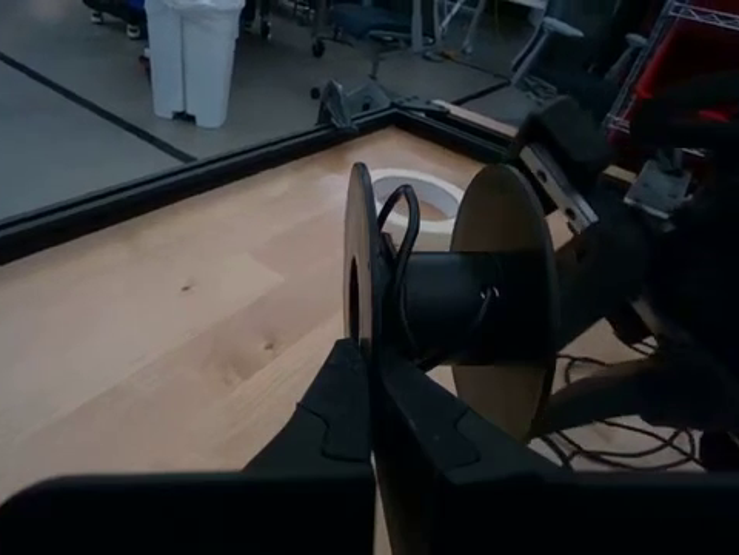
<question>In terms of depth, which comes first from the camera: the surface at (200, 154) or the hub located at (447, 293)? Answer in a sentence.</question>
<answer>The hub located at (447, 293) is closer.</answer>
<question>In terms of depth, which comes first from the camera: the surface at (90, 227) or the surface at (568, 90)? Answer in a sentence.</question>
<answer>The surface at (90, 227) is closer.</answer>
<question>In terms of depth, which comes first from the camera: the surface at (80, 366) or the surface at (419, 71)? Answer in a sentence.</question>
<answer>The surface at (80, 366) is closer.</answer>
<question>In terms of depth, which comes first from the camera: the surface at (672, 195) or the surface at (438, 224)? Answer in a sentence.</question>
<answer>The surface at (438, 224) is closer.</answer>
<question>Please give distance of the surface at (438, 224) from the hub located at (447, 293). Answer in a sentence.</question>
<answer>It comes to 29.7cm.</answer>
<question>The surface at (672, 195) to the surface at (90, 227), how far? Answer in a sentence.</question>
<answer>It's about 57.5cm.</answer>
